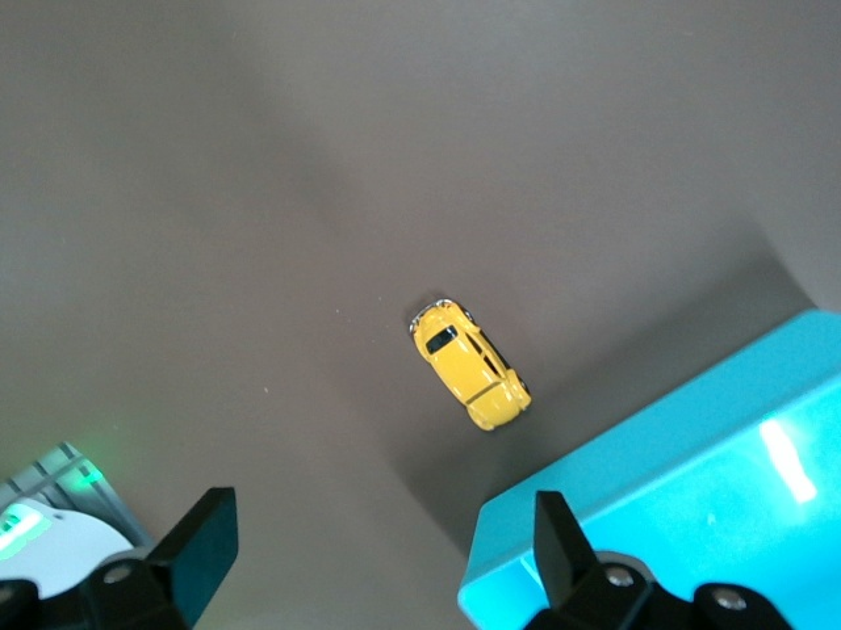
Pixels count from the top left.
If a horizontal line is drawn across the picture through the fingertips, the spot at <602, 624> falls below it.
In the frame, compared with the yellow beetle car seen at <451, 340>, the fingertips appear lower.
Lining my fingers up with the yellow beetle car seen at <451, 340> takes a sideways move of 32 millimetres to the right.
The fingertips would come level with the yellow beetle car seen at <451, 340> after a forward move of 201 millimetres.
